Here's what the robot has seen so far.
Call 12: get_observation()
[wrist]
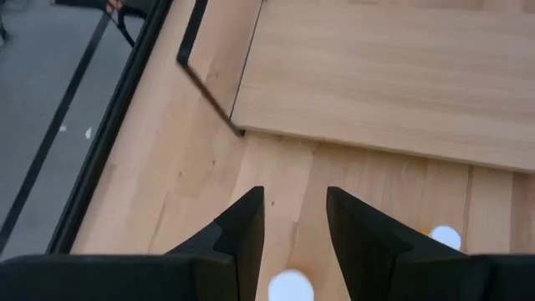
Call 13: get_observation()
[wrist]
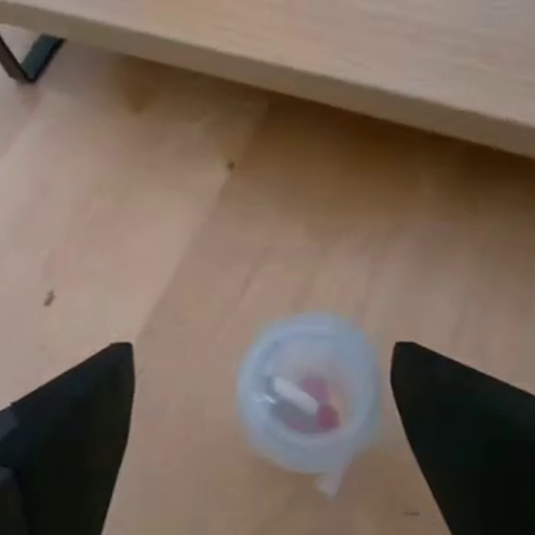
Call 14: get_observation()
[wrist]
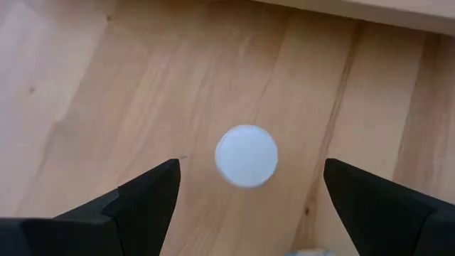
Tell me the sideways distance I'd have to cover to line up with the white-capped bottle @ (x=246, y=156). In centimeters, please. Left by 0.3 cm.
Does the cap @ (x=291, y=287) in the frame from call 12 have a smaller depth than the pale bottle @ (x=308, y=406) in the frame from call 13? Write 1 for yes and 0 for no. 0
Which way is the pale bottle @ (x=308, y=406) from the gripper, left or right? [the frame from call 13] Right.
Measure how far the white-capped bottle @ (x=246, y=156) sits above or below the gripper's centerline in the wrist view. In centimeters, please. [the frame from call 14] Up by 1.0 cm.
